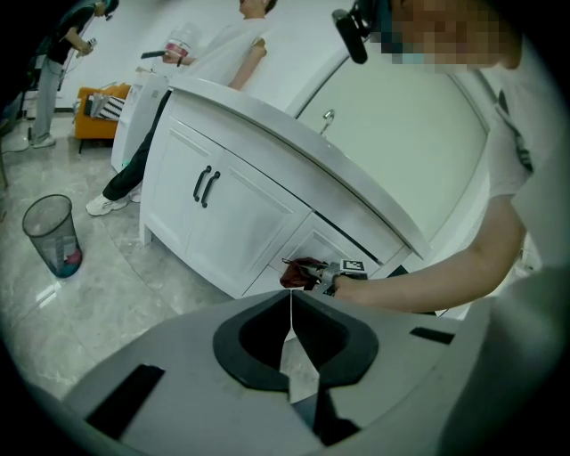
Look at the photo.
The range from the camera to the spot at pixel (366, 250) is 36.3 cm.
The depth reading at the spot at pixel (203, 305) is 52.2 cm.
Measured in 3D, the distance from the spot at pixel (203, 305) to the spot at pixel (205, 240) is 35.6 cm.
